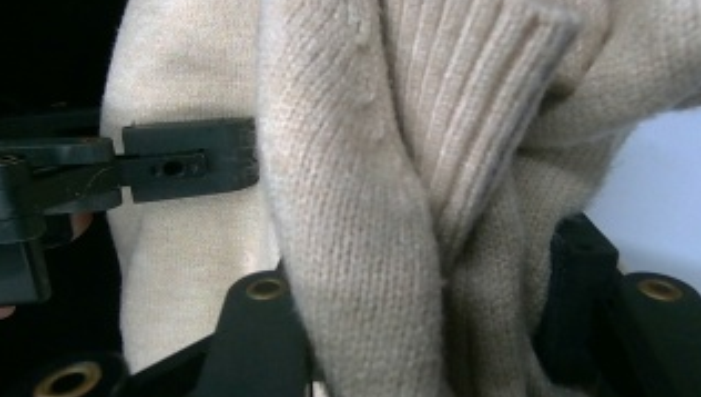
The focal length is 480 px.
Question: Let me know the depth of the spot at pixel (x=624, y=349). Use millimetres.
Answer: approx. 64 mm

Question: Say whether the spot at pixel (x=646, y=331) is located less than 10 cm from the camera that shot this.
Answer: yes

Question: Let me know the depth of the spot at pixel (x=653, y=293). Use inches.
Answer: approx. 2.7 in

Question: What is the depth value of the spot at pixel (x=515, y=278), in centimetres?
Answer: approx. 7.4 cm

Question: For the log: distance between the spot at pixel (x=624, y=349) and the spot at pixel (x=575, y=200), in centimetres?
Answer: approx. 2.5 cm

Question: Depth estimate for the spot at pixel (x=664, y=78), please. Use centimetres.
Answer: approx. 6.1 cm

